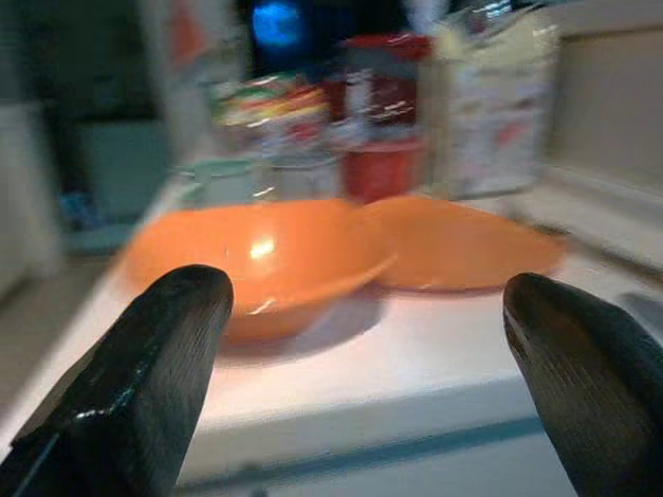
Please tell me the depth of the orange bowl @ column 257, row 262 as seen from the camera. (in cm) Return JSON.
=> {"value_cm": 34.1}
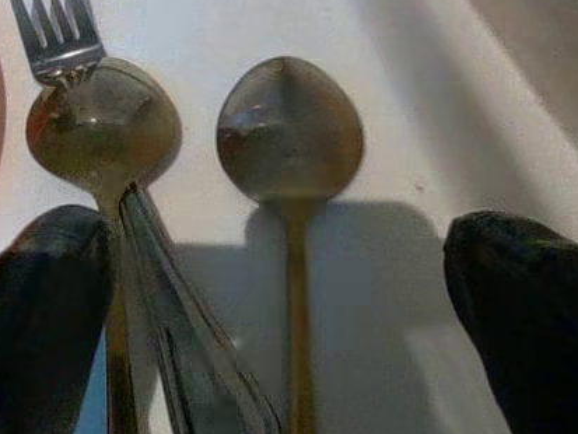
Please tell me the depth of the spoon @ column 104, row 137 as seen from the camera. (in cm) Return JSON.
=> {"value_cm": 15.1}
